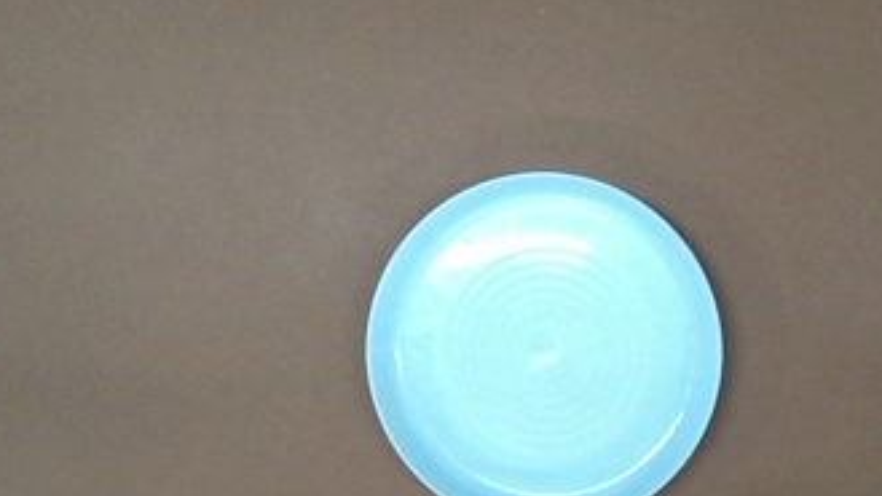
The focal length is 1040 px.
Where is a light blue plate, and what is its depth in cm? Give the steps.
Position in the image: (545, 323)
Opposite edges: (368, 351), (722, 351)
Size in the image = 722 - 368 = 354 px
Actual size: about 18.7 cm
Distance from the camera = focal length * actual size / size in the image = 1040 * 18.7 / 354 = 54.9 cm
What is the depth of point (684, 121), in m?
0.54
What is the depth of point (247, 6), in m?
0.56
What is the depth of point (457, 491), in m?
0.55
